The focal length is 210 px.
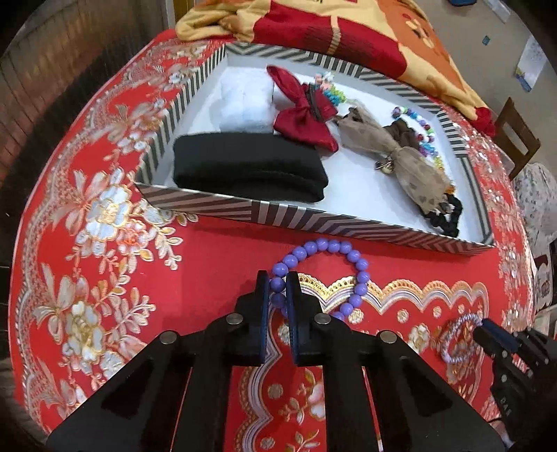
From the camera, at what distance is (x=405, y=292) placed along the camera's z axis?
0.147 meters

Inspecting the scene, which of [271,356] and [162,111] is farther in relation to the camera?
[162,111]

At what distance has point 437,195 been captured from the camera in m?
0.143

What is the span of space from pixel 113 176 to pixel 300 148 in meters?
0.167

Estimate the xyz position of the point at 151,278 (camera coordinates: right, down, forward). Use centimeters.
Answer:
(-8.7, 3.5, 13.0)

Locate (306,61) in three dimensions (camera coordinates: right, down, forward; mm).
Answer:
(40, -214, 212)

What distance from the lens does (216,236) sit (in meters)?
0.146

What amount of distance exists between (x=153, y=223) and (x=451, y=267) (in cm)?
27.5

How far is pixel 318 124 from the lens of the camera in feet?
0.517

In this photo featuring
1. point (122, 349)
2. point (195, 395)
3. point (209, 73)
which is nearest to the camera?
point (195, 395)

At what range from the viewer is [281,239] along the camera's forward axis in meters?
0.151

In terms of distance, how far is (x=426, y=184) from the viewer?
0.484ft

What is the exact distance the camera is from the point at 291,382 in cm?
11.7

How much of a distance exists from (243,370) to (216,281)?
0.063m

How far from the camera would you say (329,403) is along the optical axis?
42mm

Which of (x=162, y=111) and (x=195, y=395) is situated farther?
(x=162, y=111)

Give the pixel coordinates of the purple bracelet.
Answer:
[343, 248]
